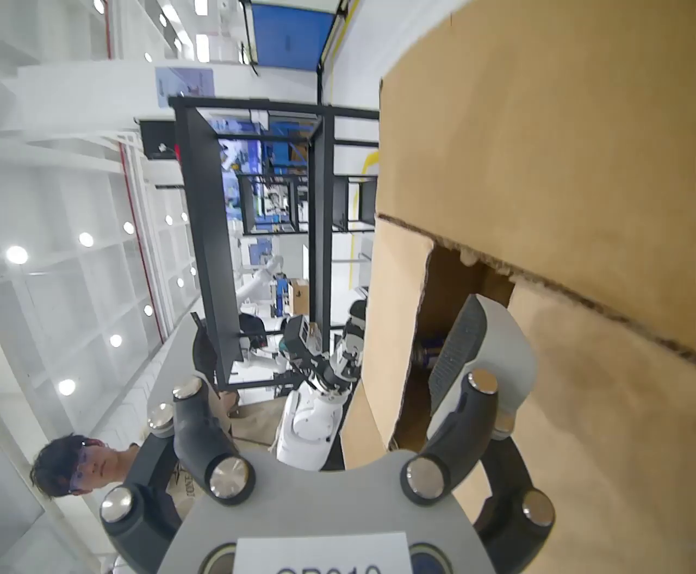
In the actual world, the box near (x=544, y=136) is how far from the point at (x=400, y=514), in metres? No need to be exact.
About 0.13 metres, straight-line.
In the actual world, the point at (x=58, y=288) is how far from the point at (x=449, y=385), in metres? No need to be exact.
About 5.04 metres, straight-line.
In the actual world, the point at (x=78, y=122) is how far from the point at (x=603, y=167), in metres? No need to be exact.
About 4.53 metres, straight-line.
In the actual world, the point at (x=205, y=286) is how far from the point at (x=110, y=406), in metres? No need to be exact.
About 4.99 metres, straight-line.
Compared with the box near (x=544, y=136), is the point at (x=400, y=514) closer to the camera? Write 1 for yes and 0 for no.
1
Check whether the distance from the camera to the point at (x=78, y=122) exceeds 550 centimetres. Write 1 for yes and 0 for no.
0
